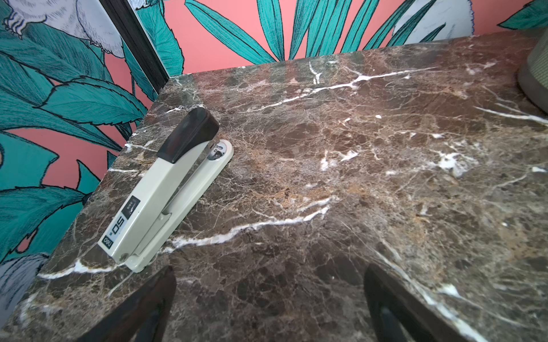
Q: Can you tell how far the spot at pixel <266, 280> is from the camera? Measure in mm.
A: 151
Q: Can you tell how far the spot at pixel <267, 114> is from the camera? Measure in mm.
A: 275
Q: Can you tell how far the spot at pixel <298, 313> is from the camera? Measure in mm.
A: 135
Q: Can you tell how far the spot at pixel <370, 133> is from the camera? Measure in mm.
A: 224
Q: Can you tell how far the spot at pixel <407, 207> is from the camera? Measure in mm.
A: 167
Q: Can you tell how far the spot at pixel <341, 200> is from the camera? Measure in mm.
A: 181
